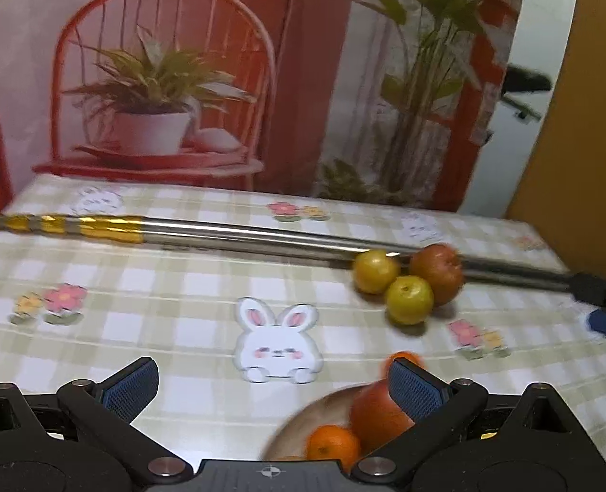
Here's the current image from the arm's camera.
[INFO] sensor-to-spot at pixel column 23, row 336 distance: 8.6 inches.
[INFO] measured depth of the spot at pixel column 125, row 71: 18.8 inches.
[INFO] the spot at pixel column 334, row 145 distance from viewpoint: 25.5 inches.
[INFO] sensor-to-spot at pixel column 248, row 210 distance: 17.2 inches.
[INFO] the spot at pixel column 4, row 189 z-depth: 20.2 inches.
